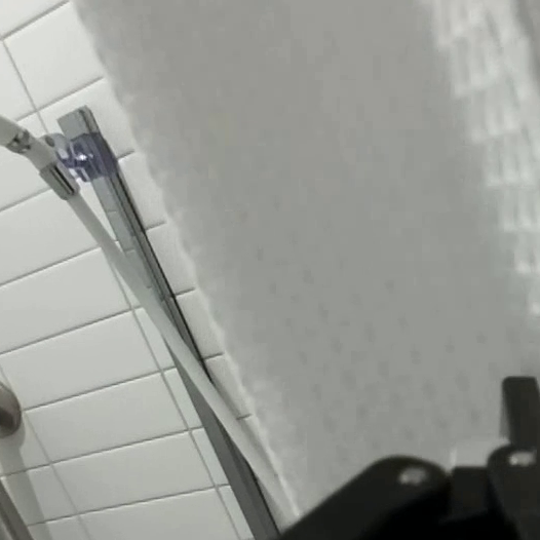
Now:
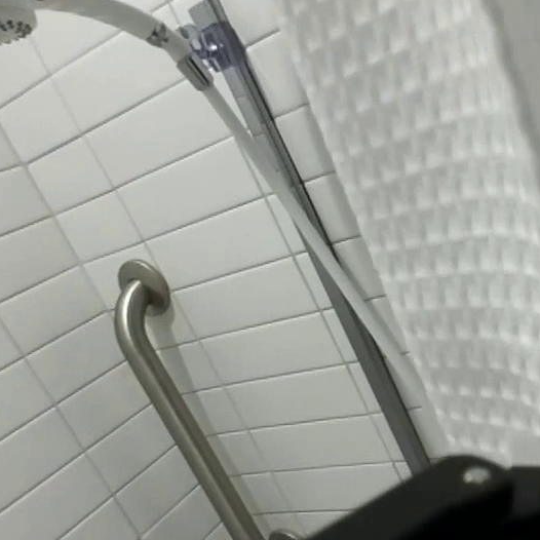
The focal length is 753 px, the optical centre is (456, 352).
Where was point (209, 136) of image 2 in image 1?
[74, 246]
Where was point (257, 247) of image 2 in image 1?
[121, 363]
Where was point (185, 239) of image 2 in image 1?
[41, 354]
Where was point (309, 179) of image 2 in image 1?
[180, 292]
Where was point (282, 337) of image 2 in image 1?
[147, 459]
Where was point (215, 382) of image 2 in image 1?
[67, 510]
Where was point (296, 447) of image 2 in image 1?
out of view
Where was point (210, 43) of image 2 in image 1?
[79, 153]
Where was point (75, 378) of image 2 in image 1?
out of view
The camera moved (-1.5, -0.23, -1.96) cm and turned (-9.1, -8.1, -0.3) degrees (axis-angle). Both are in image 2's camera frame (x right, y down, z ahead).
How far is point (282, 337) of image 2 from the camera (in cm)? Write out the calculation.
Same point in image 1: (147, 459)
Lens distortion: small
Corrected for the turn = (147, 459) rotated by (9.1, 8.1, 0.3) degrees = (267, 335)
Disparity in x = 267 − 282 = -15 px
Pixels from centre = 267 − 456 = -189 px
Depth = (focal length × move right − pixels from centre × move ahead) ÷ disparity = (753 × (-1.5) − (-189) × (-1.96)) ÷ (-15) = (-1129.5 − 370.44) ÷ (-15) = -1499.94 ÷ (-15) = 100.0 cm
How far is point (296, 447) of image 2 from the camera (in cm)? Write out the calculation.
Same point in image 1: out of view, so can't triangulate
Estimated depth ≈ 108.2 cm
